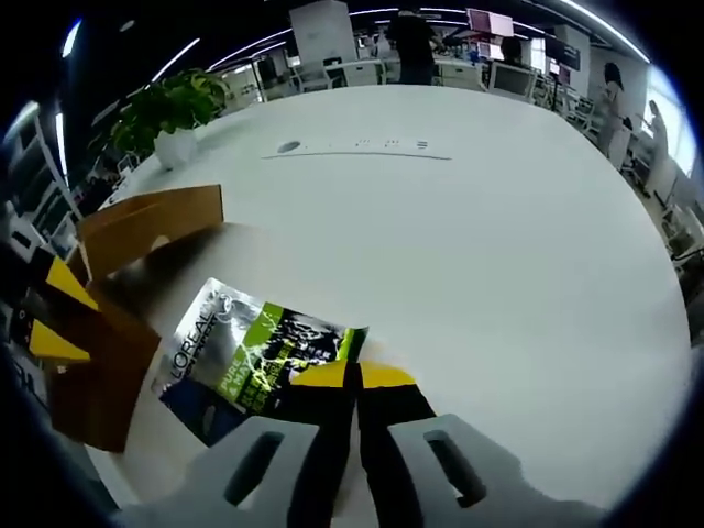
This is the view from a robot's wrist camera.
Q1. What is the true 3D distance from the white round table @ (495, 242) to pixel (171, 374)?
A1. My estimate is 29cm.

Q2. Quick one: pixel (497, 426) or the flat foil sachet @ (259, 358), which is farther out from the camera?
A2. The flat foil sachet @ (259, 358) is the farther one.

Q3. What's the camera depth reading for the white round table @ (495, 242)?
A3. 16cm.

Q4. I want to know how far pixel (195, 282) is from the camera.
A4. The depth is 19cm.

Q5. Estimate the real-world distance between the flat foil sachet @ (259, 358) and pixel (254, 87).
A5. My estimate is 613cm.

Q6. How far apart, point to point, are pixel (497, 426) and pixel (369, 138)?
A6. About 37cm.

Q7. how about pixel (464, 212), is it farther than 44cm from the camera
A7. no

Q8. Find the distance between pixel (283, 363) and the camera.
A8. Estimated at 13cm.

